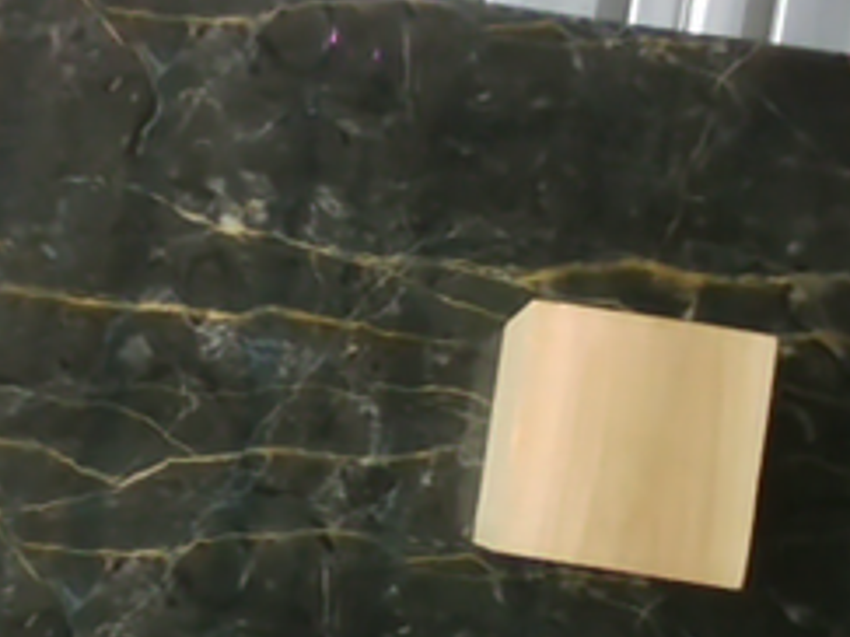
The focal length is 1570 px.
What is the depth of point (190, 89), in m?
0.431
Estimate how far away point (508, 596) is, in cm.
42.6
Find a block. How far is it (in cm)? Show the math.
Location: (634, 393)
Edges: (606, 570), (644, 317)
Size in the image = √((644 - 606)² + (570 - 317)²) = 256 px
Real size ≈ 6.0 cm
Distance = focal length · real size / size in the image = 1570 · 6.0 / 256 = 36.8 cm
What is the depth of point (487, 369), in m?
0.429
